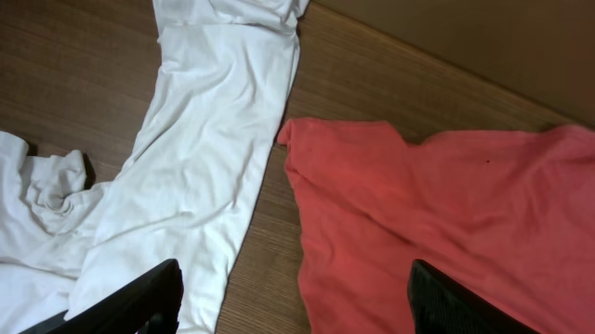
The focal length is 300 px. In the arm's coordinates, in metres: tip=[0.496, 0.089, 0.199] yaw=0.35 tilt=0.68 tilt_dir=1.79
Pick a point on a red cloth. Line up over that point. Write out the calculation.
Red cloth: pixel (471, 200)
Going straight down, the gripper lands at: (273, 247)
Error right in the image ≈ 0.215 m
Error up in the image ≈ 0.049 m
Image right, in the arm's axes = (cos(yaw), sin(yaw)) = (cos(0.35), sin(0.35)) = (0.939, 0.343)
Image up, in the arm's axes = (-sin(yaw), cos(yaw)) = (-0.343, 0.939)
Move = error right × image right + error up × image up = 0.215 × (0.939, 0.343) + 0.049 × (-0.343, 0.939) = (0.185, 0.120) m
Goal = tip + move = (0.496, 0.089) + (0.185, 0.120) = (0.681, 0.209) m
Distance to move = √(0.185² + 0.120²) = 0.221 m
Lined up before moving (within 0.02 m)? 0.221 ≥ 0.02, so no
